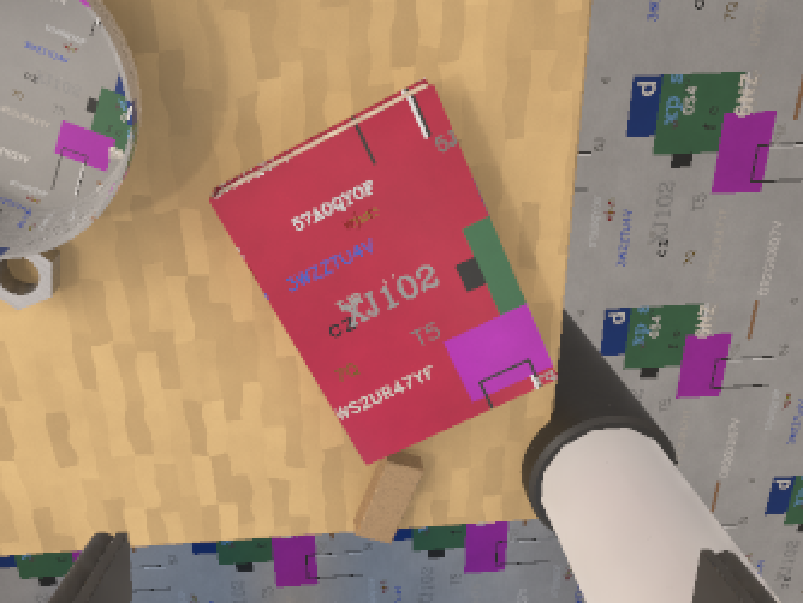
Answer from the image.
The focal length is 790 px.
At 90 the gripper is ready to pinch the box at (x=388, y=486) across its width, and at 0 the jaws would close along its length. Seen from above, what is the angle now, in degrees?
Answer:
72 degrees.
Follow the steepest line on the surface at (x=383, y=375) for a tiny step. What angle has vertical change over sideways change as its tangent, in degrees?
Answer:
0 degrees.
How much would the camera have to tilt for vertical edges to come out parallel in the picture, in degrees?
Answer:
67 degrees.
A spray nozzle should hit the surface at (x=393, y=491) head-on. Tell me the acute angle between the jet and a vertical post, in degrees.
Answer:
1 degree.
